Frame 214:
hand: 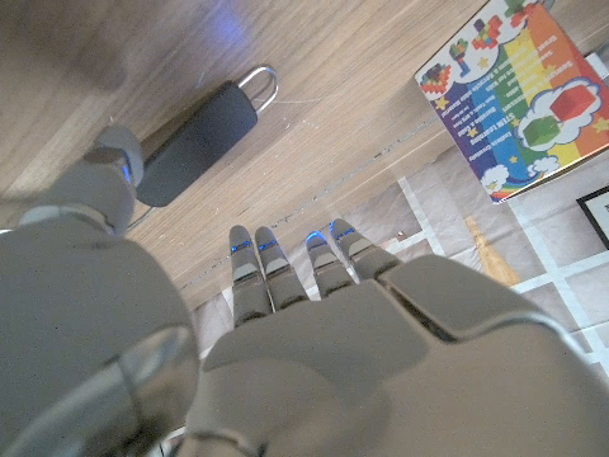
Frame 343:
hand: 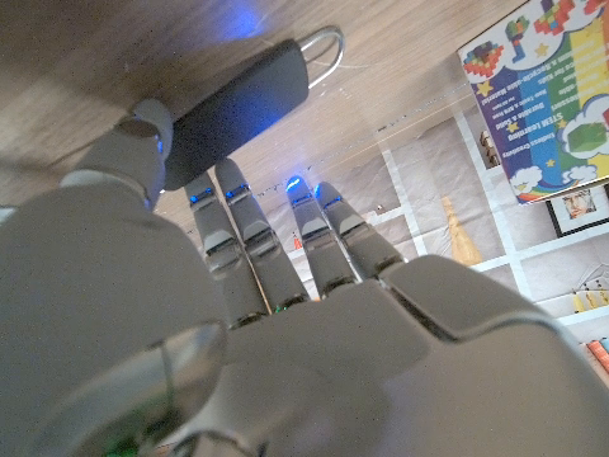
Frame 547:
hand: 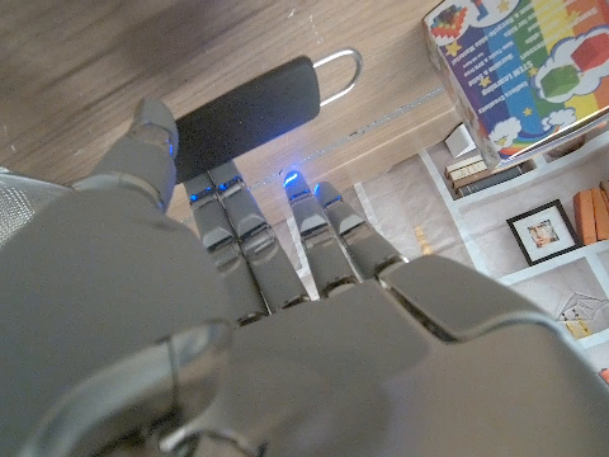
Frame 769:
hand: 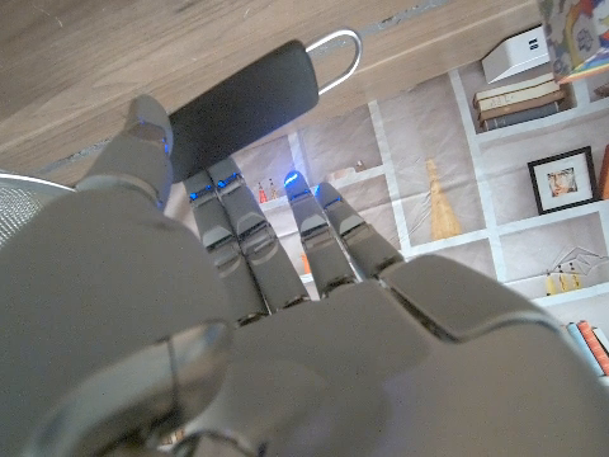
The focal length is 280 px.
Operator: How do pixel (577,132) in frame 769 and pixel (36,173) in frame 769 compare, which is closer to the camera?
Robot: Pixel (36,173) in frame 769.
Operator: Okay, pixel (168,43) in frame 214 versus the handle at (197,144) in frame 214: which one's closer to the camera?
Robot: Pixel (168,43) in frame 214.
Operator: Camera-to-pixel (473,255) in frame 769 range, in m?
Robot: 0.571 m.
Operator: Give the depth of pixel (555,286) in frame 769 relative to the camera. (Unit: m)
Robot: 0.562 m.
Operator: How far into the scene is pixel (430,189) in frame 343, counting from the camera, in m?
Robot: 0.640 m.
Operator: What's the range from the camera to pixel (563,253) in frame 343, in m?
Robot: 0.596 m.
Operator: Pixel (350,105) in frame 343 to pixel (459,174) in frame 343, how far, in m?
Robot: 0.477 m.
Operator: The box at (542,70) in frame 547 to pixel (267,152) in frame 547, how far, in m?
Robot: 0.243 m.
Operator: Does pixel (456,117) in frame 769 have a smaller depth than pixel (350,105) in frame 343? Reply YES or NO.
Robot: NO.
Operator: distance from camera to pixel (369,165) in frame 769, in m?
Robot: 0.586 m.
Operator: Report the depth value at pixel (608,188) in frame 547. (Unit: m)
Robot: 0.535 m.
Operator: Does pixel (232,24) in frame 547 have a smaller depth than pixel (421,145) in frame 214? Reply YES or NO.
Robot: YES.
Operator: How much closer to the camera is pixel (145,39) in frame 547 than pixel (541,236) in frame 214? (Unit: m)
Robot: 0.418 m.
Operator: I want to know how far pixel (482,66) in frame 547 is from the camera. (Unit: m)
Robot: 0.229 m.
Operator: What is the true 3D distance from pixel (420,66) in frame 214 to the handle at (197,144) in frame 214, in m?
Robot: 0.210 m.
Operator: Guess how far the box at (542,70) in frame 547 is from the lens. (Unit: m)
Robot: 0.213 m.
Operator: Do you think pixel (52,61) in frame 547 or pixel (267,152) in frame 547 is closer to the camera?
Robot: Pixel (52,61) in frame 547.
